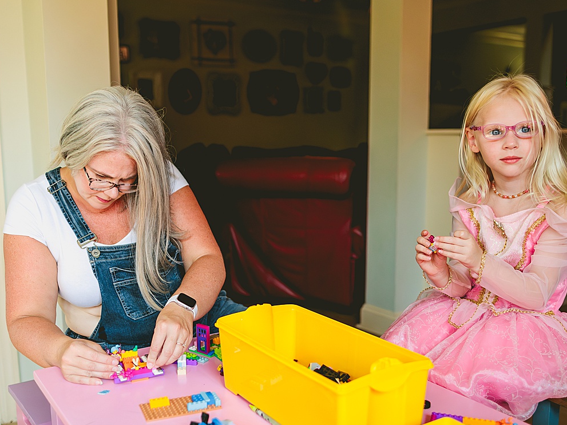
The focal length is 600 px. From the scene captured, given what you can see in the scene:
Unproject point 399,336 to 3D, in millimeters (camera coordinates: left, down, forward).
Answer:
(-286, 307, 1478)

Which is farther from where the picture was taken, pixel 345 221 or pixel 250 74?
pixel 250 74

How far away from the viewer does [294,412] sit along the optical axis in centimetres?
94

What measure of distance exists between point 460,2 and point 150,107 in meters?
7.64

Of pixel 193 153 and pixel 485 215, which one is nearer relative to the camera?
pixel 485 215

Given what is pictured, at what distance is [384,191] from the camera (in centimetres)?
339

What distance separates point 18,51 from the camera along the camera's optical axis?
7.44ft

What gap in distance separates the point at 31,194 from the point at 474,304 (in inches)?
45.2

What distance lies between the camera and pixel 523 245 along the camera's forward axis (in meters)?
1.46

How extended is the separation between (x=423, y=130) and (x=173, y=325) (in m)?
2.47

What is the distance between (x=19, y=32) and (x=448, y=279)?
5.93 ft

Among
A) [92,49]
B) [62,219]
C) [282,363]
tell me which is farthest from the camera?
[92,49]

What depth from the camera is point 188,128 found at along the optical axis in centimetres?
723

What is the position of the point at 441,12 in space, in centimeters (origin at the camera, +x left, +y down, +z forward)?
(-217, -275, 841)

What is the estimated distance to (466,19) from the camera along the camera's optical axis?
8.23 meters

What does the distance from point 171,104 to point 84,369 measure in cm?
627

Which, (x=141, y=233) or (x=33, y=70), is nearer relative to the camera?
(x=141, y=233)

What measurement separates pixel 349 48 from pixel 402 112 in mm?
5421

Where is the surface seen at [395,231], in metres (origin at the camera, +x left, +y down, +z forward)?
(-0.62, 0.11, 3.33)

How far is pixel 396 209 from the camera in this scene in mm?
3321

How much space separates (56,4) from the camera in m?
2.08

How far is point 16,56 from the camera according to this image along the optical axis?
7.44ft

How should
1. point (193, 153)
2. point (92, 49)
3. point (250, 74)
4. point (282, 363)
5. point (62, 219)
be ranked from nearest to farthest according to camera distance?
point (282, 363), point (62, 219), point (92, 49), point (193, 153), point (250, 74)
